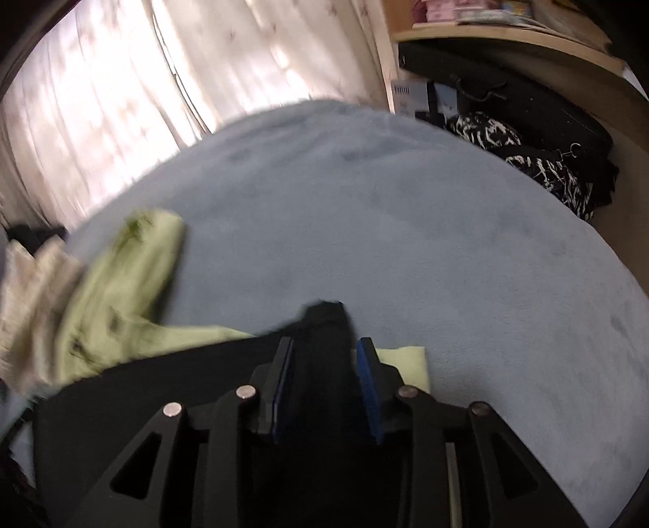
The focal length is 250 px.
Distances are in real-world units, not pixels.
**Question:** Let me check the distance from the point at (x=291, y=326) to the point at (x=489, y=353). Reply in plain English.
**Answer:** From the point at (x=291, y=326) to the point at (x=489, y=353) it is 12.8 centimeters.

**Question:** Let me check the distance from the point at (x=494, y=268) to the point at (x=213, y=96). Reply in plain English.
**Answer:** From the point at (x=494, y=268) to the point at (x=213, y=96) it is 105.4 centimeters.

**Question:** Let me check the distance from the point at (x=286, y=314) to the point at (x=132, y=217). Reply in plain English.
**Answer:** From the point at (x=286, y=314) to the point at (x=132, y=217) it is 37.7 centimeters.

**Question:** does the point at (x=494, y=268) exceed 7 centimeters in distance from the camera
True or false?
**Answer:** True

